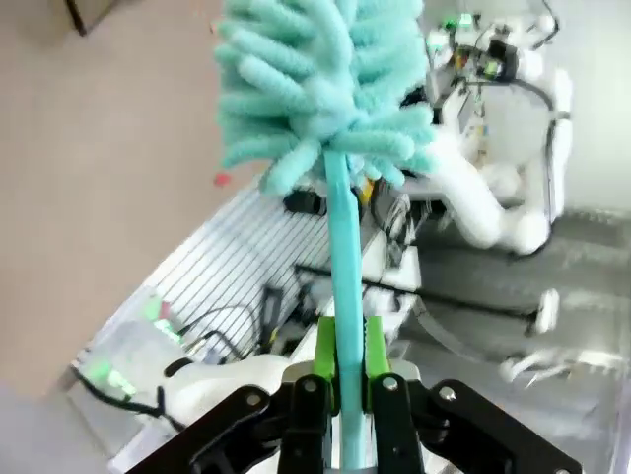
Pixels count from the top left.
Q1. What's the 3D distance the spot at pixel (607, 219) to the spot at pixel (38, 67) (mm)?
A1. About 4546 mm.

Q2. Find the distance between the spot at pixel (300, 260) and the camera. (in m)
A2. That's 1.082 m.

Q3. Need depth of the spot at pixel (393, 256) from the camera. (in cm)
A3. It's roughly 136.3 cm from the lens.

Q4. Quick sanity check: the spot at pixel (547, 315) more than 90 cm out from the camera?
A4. No

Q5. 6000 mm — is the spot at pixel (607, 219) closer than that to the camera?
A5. Yes

